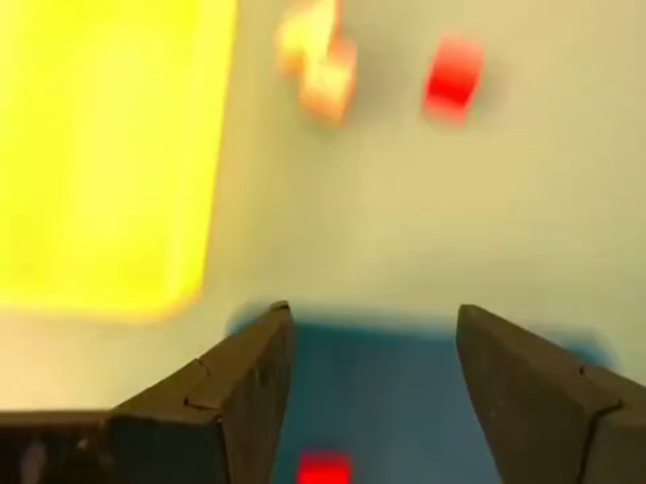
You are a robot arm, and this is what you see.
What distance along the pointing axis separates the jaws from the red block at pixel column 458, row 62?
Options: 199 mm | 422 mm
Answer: 199 mm
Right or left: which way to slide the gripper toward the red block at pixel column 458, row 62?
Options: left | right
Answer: right
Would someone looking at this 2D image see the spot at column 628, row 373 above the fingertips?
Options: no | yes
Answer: no
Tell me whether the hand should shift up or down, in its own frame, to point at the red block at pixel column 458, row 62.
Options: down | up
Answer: up
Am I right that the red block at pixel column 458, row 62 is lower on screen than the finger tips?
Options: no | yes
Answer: no
